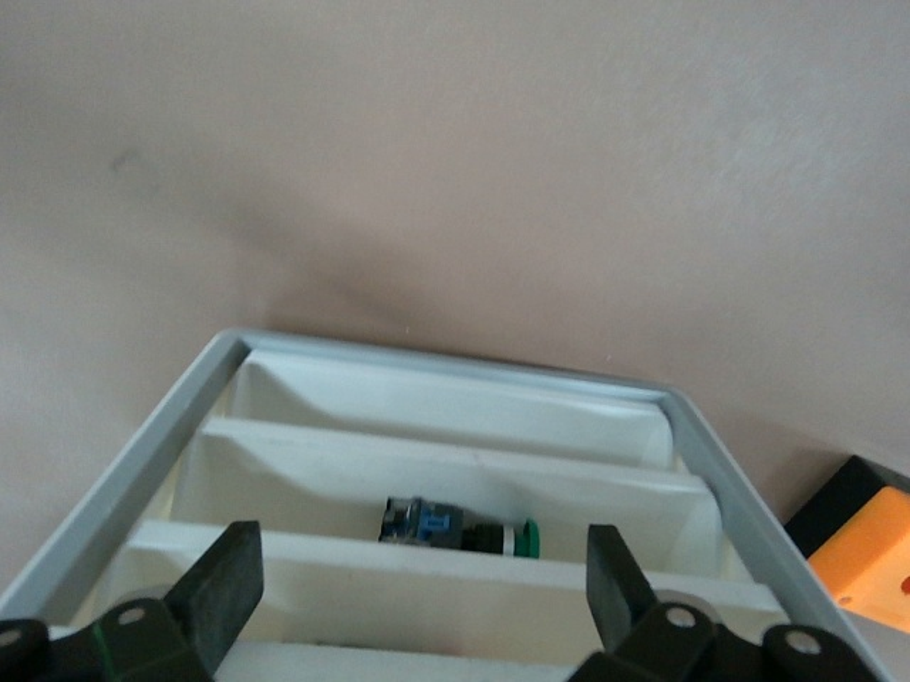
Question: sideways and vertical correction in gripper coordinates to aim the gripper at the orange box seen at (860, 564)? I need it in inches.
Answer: 10.3 in to the right, 3.5 in down

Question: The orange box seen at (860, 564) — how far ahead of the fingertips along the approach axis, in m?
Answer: 0.171 m

